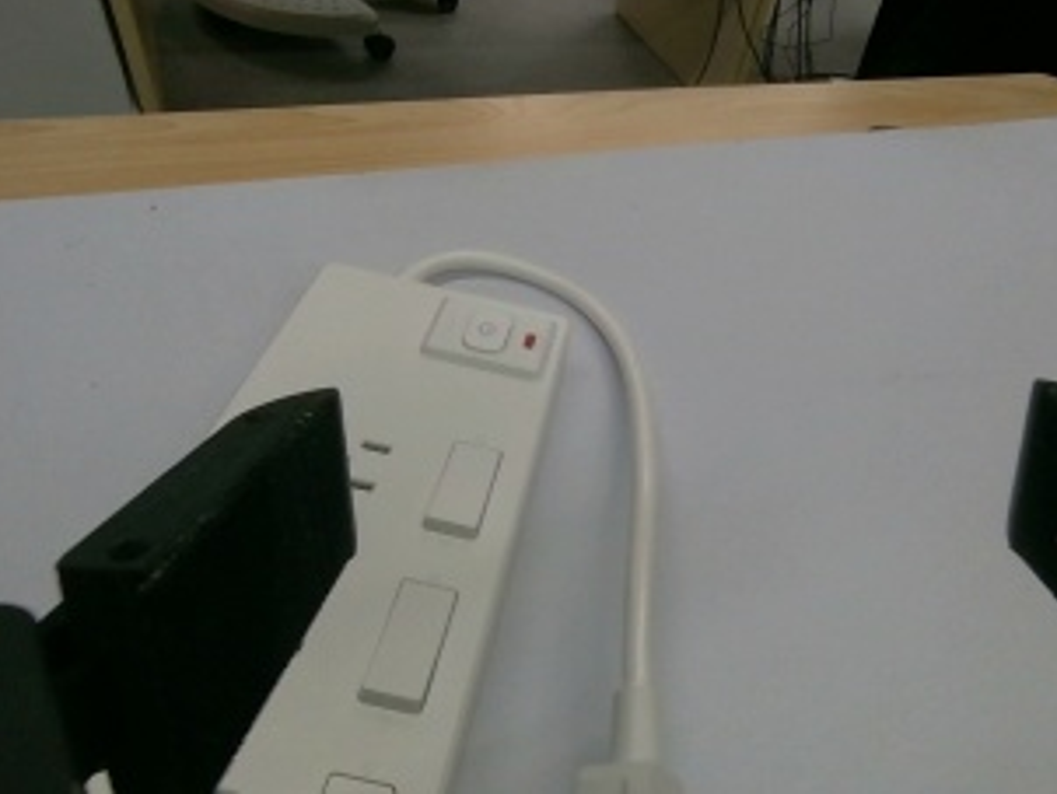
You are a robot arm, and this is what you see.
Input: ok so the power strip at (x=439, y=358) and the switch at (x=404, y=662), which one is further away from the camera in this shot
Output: power strip
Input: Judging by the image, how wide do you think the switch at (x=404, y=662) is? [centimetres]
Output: 1.3
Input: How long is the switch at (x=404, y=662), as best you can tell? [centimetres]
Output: 2.9
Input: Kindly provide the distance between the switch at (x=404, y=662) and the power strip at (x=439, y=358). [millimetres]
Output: 96
